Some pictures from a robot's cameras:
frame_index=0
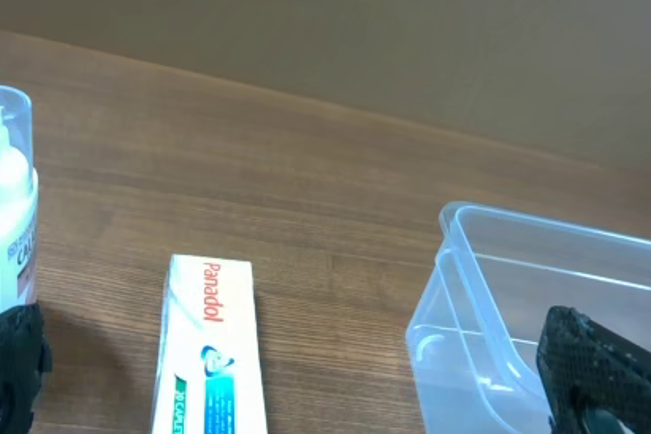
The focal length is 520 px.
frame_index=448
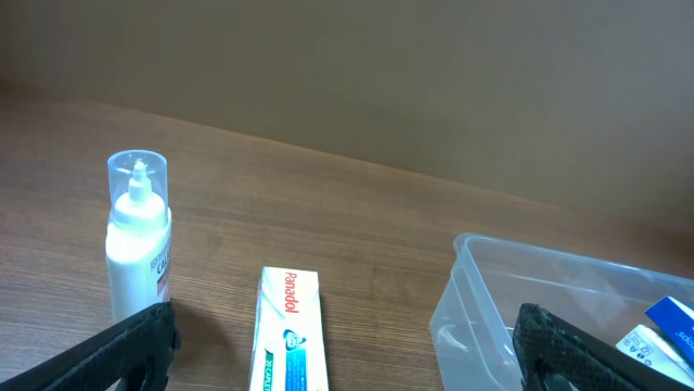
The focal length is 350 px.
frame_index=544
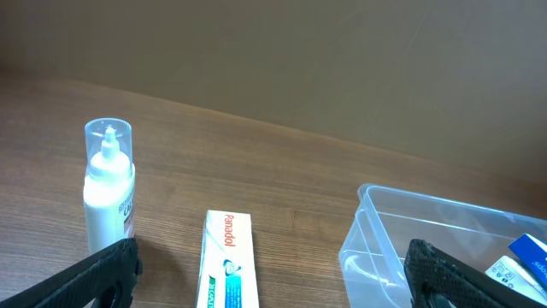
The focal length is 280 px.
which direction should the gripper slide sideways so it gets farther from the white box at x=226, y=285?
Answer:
right
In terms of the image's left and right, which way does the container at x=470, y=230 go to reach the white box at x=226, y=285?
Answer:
left
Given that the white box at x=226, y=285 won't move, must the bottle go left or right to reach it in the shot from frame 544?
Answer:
right
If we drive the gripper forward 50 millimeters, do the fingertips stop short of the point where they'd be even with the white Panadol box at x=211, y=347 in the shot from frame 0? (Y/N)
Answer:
Y
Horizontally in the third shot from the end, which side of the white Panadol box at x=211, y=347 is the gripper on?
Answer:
right
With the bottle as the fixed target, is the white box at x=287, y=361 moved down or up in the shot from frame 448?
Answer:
up
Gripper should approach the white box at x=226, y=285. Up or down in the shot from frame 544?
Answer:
down
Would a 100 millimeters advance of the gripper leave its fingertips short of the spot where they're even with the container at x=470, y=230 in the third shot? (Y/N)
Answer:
Y
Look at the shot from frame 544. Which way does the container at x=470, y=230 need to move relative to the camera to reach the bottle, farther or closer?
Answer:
closer
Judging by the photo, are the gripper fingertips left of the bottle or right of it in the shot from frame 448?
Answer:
right
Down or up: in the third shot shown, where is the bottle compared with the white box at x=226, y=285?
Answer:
up
